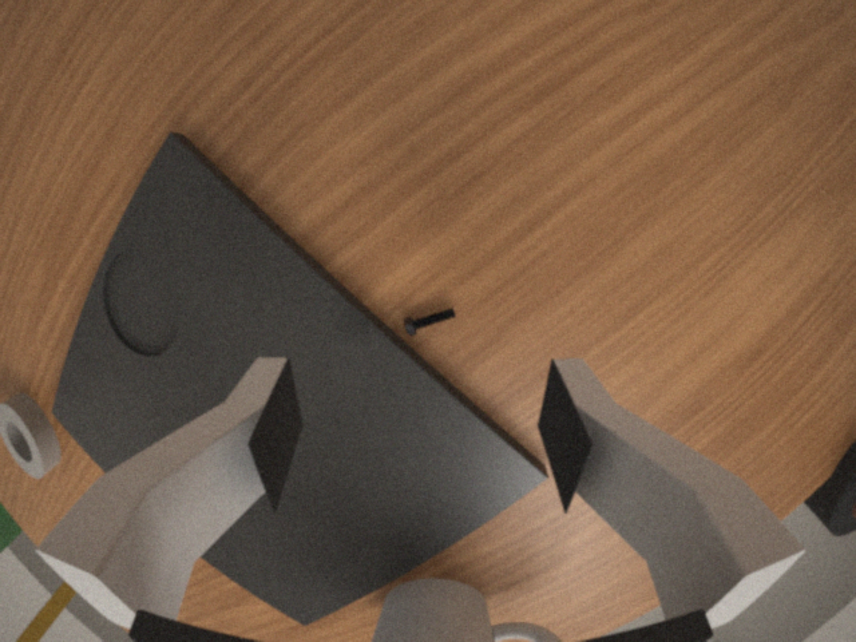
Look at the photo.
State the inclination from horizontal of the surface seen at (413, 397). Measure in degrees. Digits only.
0
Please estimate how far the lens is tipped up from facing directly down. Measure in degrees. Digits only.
17
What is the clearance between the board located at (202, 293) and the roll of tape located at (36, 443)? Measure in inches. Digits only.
1.1
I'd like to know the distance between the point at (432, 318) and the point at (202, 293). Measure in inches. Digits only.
3.6
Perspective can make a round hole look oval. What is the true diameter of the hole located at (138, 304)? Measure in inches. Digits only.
1.9
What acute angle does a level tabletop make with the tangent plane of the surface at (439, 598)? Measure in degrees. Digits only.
83
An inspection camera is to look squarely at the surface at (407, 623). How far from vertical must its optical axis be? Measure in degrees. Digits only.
84
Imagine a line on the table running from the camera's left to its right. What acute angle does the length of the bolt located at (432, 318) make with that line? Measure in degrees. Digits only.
19
